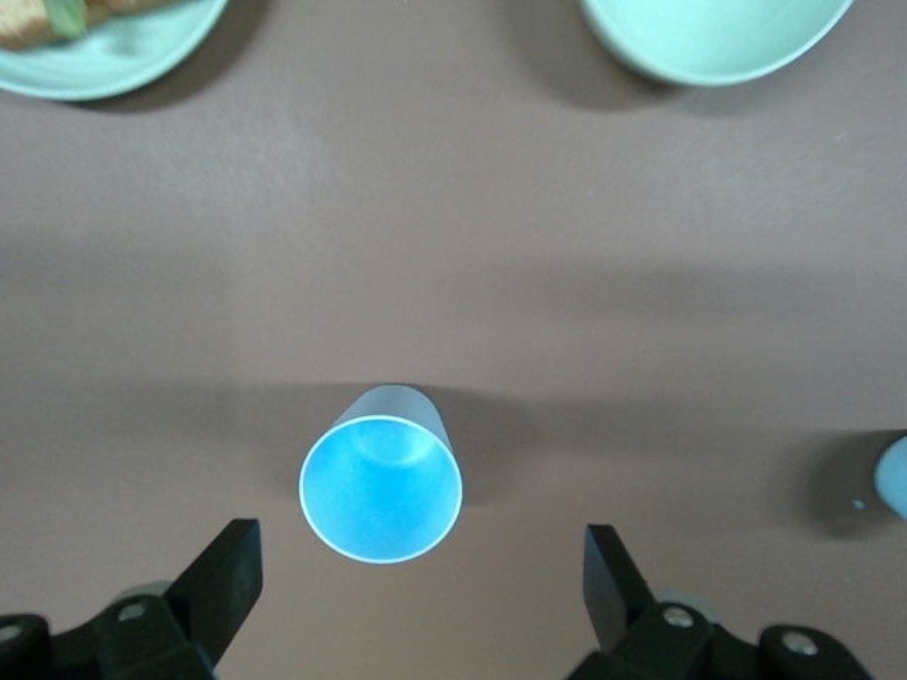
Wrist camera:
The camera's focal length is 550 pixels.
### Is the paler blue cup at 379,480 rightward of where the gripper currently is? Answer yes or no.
no

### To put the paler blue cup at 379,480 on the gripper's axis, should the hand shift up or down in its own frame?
down

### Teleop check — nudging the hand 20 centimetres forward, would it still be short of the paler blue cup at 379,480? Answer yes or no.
no

